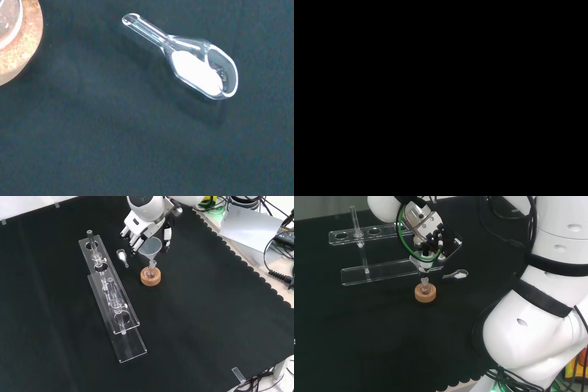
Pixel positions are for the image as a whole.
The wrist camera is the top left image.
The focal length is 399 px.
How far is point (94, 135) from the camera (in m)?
0.277
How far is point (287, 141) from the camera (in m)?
0.350
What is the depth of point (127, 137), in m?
0.287
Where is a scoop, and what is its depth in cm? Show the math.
Location: (194, 67)
Endpoints: (122, 17), (237, 87)
Apparent size = √((237 - 122)² + (87 - 17)²) = 135 px
Actual size ≈ 10.8 cm
Depth = focal length · actual size / apparent size = 399 · 10.8 / 135 = 31.9 cm
